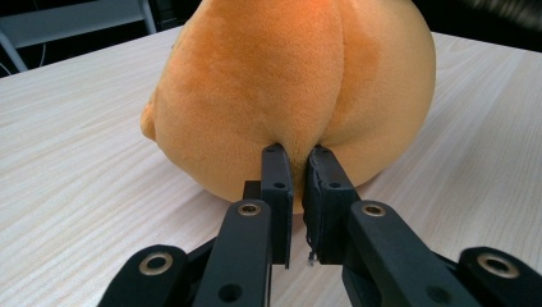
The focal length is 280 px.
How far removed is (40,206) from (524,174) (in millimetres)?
309

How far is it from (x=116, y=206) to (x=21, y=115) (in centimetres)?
16.6

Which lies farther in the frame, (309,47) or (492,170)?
(492,170)

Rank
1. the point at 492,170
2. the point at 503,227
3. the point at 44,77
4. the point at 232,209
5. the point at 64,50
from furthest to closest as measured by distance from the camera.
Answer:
the point at 64,50 → the point at 44,77 → the point at 492,170 → the point at 503,227 → the point at 232,209

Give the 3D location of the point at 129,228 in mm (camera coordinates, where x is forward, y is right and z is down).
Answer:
(156, -80, 42)

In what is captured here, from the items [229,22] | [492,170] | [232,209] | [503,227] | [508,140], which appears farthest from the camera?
[508,140]

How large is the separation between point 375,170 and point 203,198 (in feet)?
0.331

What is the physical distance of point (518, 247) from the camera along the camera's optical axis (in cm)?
14.2

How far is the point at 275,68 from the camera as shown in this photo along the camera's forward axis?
0.093 meters

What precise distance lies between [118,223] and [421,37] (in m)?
0.178

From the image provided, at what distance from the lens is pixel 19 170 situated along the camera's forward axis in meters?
0.193

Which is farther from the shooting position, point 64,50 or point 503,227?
point 64,50

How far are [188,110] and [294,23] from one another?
5.2 centimetres

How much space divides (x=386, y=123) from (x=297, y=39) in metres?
0.052

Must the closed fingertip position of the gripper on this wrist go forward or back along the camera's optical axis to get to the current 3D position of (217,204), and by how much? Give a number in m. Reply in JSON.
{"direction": "forward", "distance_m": 0.054}

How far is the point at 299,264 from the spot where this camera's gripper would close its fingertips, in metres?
0.054

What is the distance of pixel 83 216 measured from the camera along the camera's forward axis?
16.2 cm

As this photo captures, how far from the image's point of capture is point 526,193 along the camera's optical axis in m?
0.169

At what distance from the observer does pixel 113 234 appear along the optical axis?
0.153 m

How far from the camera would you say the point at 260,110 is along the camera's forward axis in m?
0.100

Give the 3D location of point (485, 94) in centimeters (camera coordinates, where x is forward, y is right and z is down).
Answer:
(25.9, 20.2, -5.6)

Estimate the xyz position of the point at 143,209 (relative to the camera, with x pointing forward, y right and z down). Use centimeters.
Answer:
(16.6, -7.6, 3.3)

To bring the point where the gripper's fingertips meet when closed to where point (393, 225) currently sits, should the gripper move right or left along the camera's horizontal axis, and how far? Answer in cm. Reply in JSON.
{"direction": "right", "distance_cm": 1.9}

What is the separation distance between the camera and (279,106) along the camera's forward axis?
3.82 inches

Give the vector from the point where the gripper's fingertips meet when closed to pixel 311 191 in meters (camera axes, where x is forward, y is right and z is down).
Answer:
(-0.024, 0.003, 0.005)

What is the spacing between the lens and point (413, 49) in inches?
4.15

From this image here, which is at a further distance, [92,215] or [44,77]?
[44,77]
